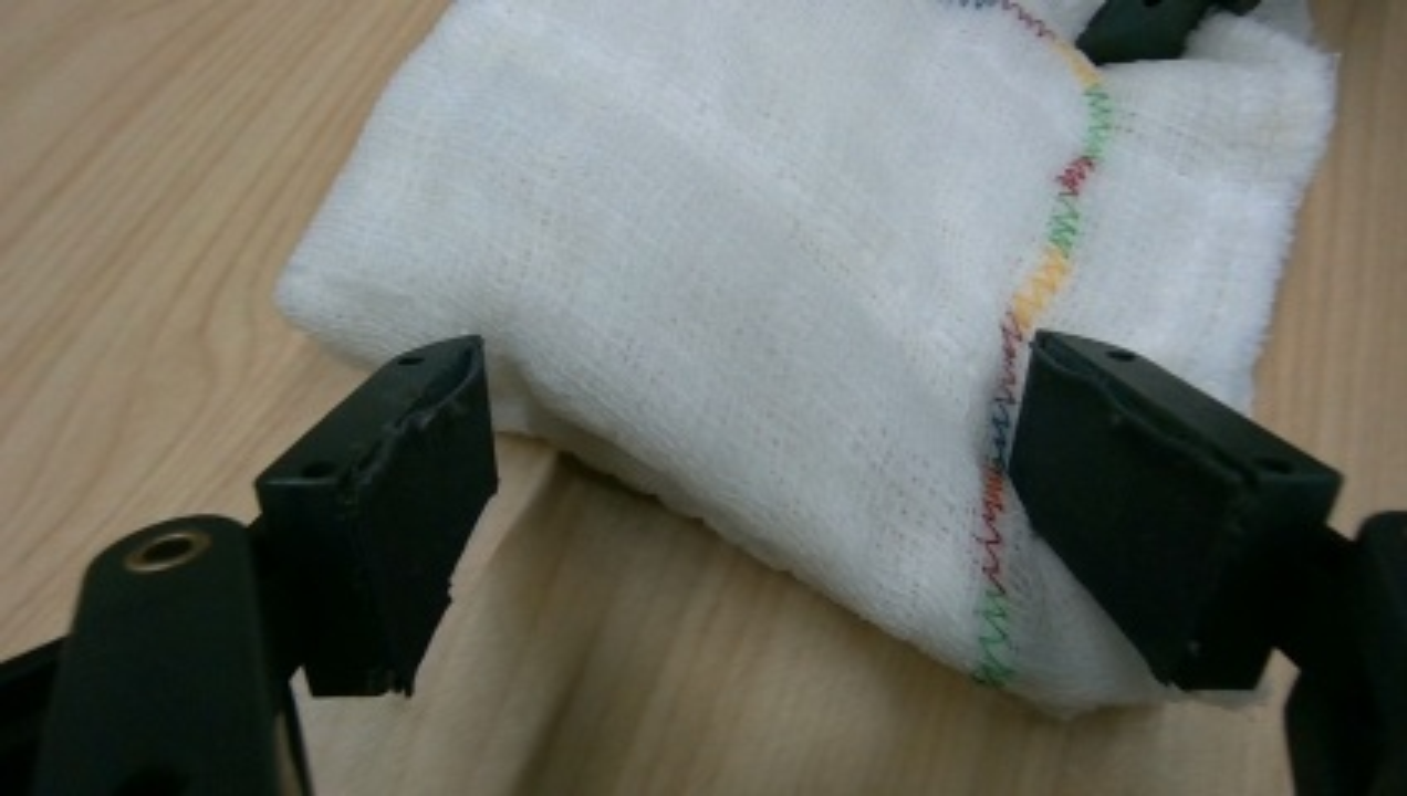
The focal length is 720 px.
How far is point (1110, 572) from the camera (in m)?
0.078
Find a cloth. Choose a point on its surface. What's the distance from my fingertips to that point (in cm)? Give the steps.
Where the fingertips would meet: pixel (735, 367), depth ~ 10.8 cm
Cloth: pixel (754, 210), depth ~ 10.0 cm
Ahead = object depth - fingertip depth = 10.0 - 10.8 = -0.8 cm
Right of the fingertips ~ 0.2 cm
Down from the fingertips ~ -2.1 cm
Distance = sqrt(ahead**2 + right**2 + down**2) = sqrt((-0.8)**2 + 0.2**2 + (-2.1)**2) = 2.3 cm
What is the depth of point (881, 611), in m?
0.088
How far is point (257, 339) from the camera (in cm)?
12.2
